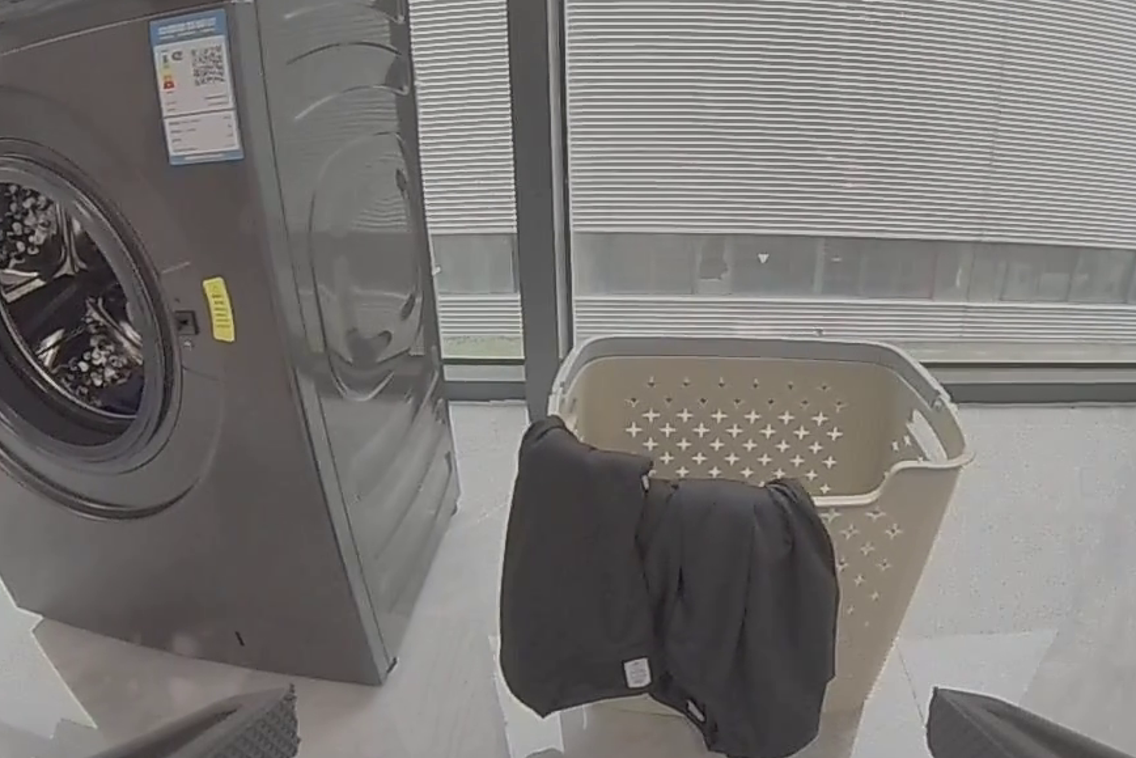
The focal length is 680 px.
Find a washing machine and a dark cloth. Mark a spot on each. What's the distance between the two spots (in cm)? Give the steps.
Washing machine: pixel (126, 115), depth ≈ 44.3 cm
Dark cloth: pixel (692, 597), depth ≈ 54.0 cm
Difference across the image ≈ 58.6 cm
Depth difference = 54.0 - 44.3 = 9.7 cm
Total distance = sqrt(difference across the image^2 + depth difference^2) = sqrt(58.6^2 + 9.7^2) = 59.4 cm
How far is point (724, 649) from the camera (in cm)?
54.2
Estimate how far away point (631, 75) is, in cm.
114.6
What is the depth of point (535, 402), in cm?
125.3
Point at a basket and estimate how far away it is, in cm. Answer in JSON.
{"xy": [859, 422], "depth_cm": 75.7}
